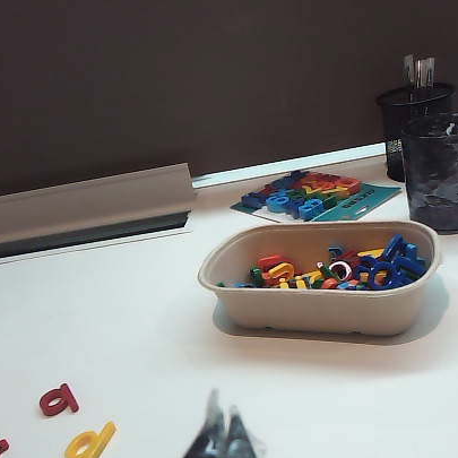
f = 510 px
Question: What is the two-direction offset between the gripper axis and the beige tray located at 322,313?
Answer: 1.6 inches to the right and 6.5 inches down

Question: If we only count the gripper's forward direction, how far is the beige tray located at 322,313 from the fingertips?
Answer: ~8.6 inches

